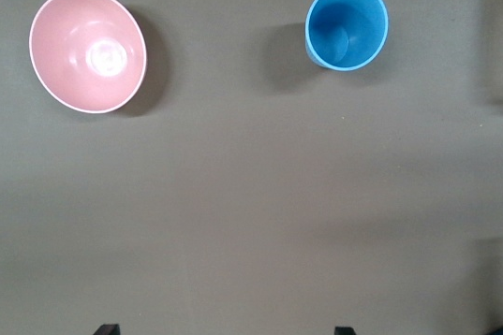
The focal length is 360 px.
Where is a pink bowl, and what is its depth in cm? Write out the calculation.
Location: (87, 42)
Edge pixels: (30, 50), (145, 50)
Size in pixels = 145 − 30 = 115 px
Actual size ≈ 13.4 cm
Depth = focal length × actual size ÷ size in pixels = 360 × 13.4 ÷ 115 = 41.9 cm
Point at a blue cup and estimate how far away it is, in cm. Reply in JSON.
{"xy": [347, 16], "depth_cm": 42.6}
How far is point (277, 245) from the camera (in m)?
0.54
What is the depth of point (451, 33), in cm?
46.2
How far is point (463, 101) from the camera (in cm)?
48.4
